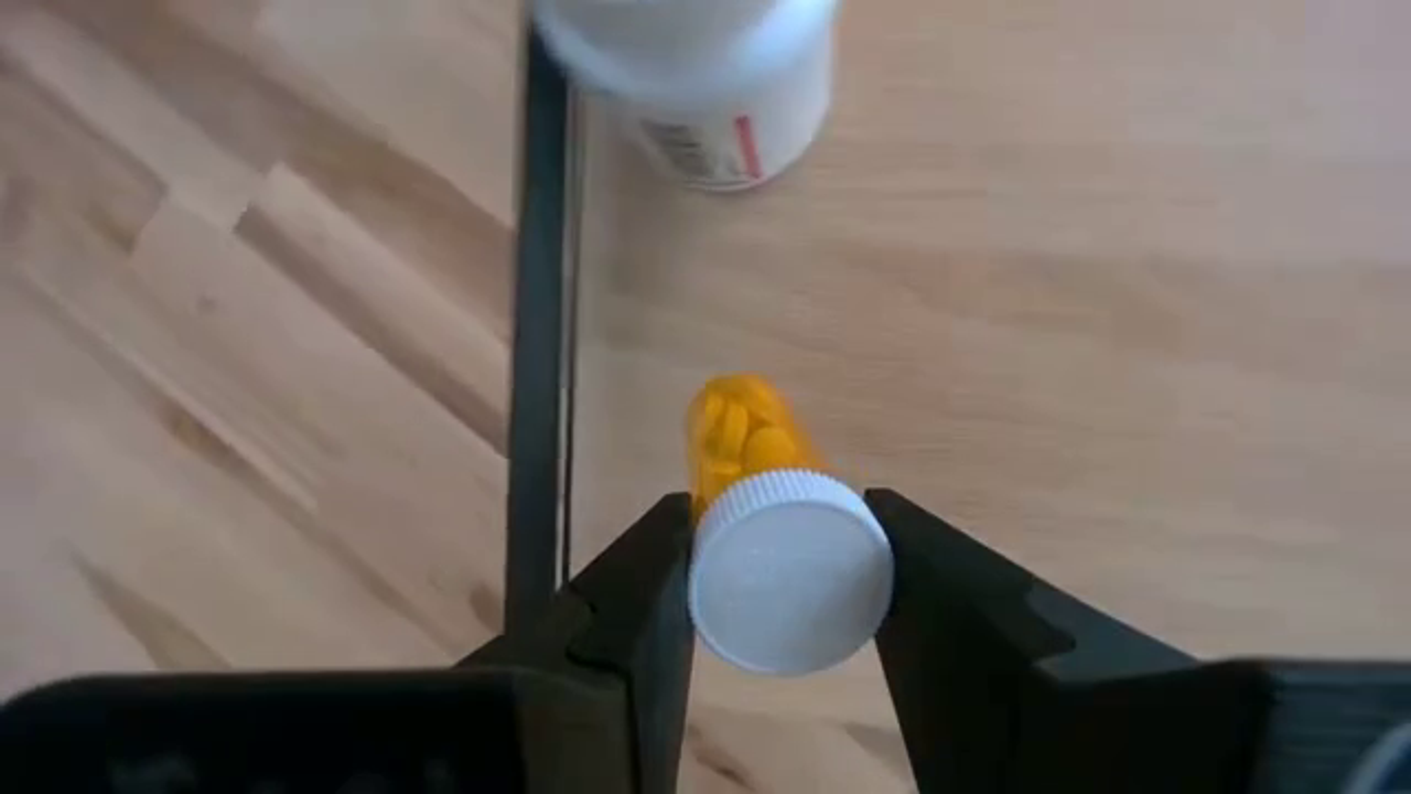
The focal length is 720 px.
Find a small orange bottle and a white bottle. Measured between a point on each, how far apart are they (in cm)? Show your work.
Small orange bottle: pixel (790, 565), depth ≈ 8.6 cm
White bottle: pixel (708, 69), depth ≈ 10.3 cm
Offset across the image ≈ 6.8 cm
Depth offset = 10.3 − 8.6 = 1.7 cm
Distance = √(offset across the image² + depth offset²) = √(6.8² + 1.7²) = 7.0 cm
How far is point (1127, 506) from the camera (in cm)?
16.8
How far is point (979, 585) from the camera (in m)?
0.073
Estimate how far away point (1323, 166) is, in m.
0.157
